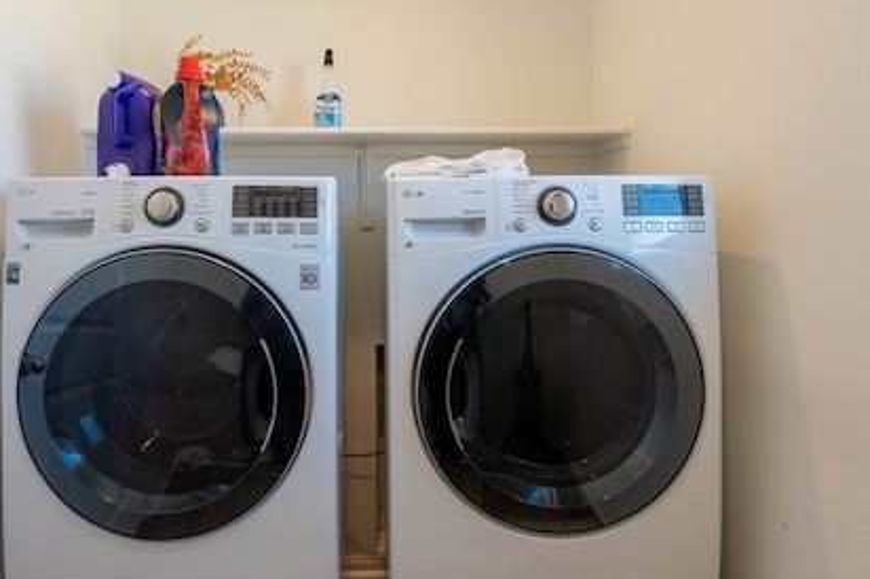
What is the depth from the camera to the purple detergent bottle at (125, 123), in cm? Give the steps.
Edges: (130, 73), (130, 174)
Actual span parallel to the image plane ≈ 24.2 cm
Span in pixels = 174 − 73 = 101 px
Focal length ≈ 500 px
Distance from the camera = focal length × actual span ÷ span in pixels = 500 × 24.2 ÷ 101 = 119.8 cm
